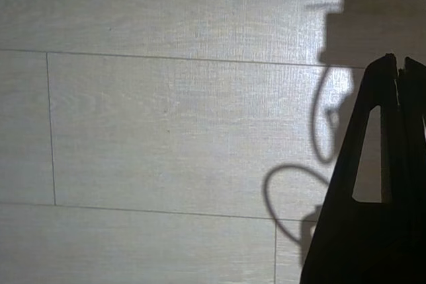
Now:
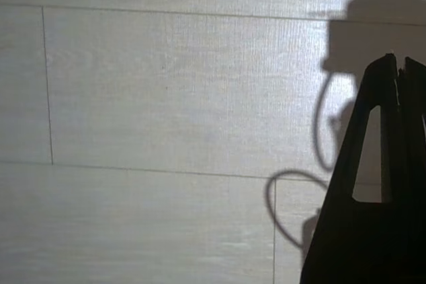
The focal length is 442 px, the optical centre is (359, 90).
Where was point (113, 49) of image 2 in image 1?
[116, 94]
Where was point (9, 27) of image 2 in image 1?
[14, 72]
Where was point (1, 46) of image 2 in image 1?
[6, 91]
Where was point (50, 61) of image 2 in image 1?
[53, 105]
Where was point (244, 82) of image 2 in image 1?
[245, 126]
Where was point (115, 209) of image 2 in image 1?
[117, 249]
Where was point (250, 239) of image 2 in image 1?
[251, 278]
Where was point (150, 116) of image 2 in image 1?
[152, 158]
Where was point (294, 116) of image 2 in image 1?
[294, 159]
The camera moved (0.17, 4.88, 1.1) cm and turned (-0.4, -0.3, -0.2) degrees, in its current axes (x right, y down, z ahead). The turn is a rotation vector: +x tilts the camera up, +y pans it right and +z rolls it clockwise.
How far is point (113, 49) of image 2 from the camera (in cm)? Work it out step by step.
Match in image 1: (116, 94)
Lens distortion: small
With the camera's turn undone = (116, 94) rotated by (0.4, 0.3, 0.2) degrees = (119, 90)
Shift in y = 90 - 49 = 41 px
Pixels from centre = 90 - 90 = 0 px
Depth = (focal length · move down - pixels from centre · move ahead) / shift = (442 · 4.88 - 0 · 1.1) / 41 = (2156.96 - 0) / 41 = 2156.96 / 41 = 52.6 cm
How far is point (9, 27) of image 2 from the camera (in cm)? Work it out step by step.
Match in image 1: (14, 72)
Lens distortion: too large to triangulate
Depth by eye ≈ 52.8 cm
